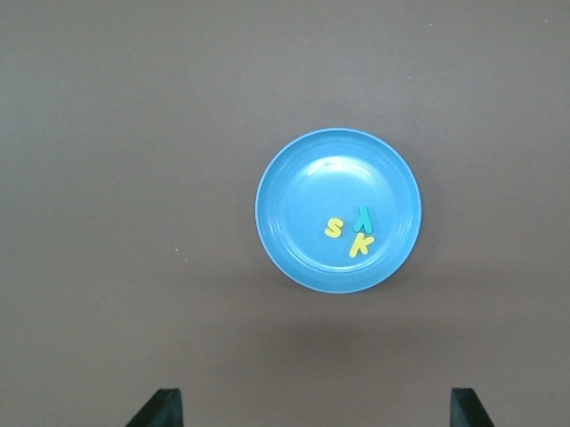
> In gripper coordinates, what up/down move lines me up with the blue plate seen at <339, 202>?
Up 56 millimetres.
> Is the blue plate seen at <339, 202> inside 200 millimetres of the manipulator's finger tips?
No.
